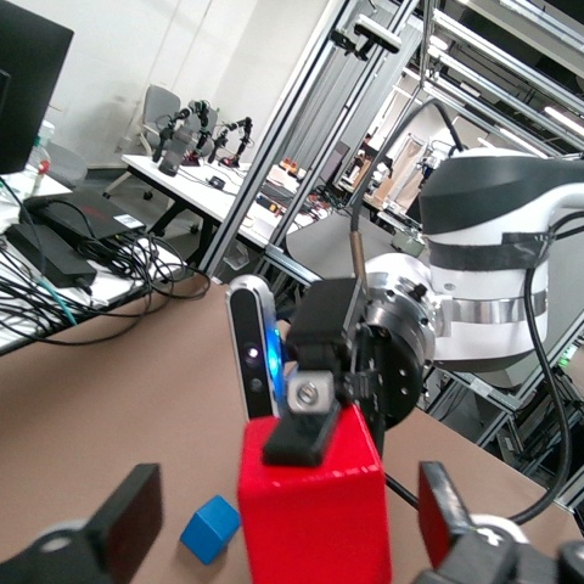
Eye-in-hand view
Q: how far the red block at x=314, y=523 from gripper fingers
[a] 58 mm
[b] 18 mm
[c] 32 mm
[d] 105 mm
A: [c] 32 mm
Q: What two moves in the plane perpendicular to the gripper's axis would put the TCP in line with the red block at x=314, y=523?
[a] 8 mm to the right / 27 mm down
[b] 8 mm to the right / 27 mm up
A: [a] 8 mm to the right / 27 mm down
